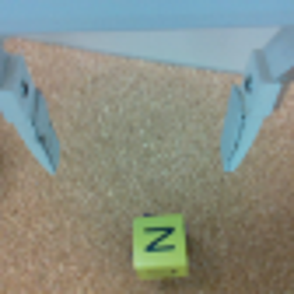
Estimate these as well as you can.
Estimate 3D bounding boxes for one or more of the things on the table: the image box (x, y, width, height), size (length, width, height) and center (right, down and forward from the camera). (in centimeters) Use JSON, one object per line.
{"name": "yellow-green letter cube", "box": [133, 214, 56, 66], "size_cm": [3.6, 3.6, 6.8], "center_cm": [1.2, 8.1, 27.9]}

